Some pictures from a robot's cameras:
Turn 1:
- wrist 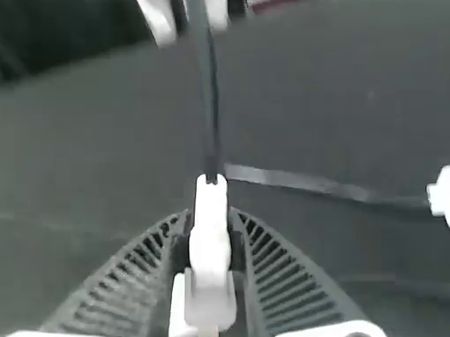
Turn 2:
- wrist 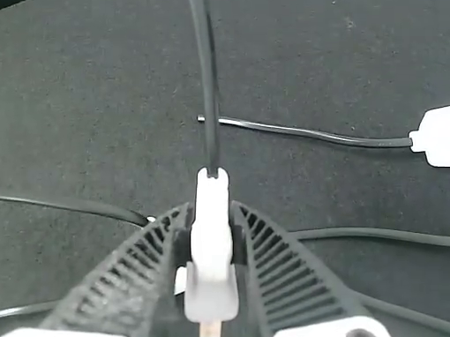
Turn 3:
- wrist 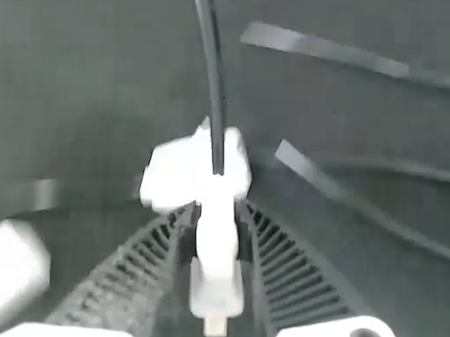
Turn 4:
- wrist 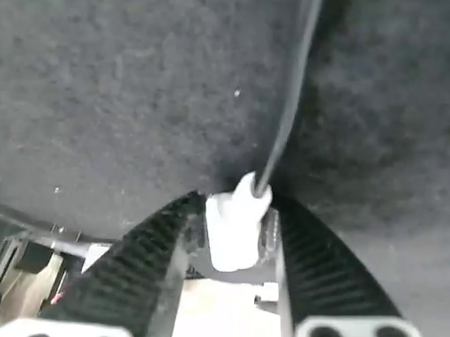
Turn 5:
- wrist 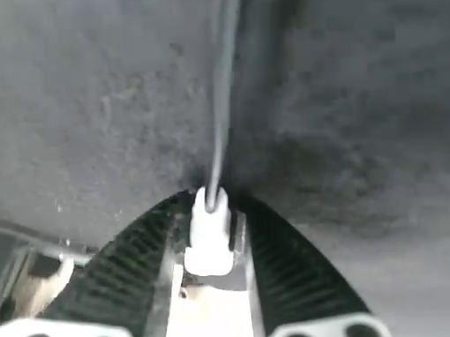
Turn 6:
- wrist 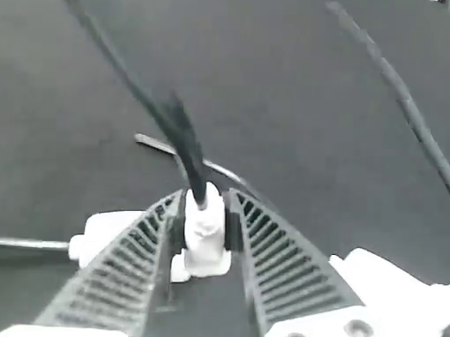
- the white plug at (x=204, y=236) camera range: 0.12 meters.
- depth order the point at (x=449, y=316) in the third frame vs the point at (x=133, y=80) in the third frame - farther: The point at (x=133, y=80) in the third frame.
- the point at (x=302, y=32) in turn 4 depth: 0.07 meters.
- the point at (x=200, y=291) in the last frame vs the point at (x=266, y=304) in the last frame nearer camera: The point at (x=266, y=304) in the last frame.
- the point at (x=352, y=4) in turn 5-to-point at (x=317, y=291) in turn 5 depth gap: 0.03 meters.
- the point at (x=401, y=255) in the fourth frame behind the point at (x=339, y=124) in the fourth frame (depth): 0.06 meters.
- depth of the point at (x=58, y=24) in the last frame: 0.29 meters.
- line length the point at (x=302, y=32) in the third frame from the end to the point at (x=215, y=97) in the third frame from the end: 0.03 meters.
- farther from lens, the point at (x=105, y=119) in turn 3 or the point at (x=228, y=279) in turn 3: The point at (x=105, y=119) in turn 3.
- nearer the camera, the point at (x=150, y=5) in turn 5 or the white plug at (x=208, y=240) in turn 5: The point at (x=150, y=5) in turn 5.
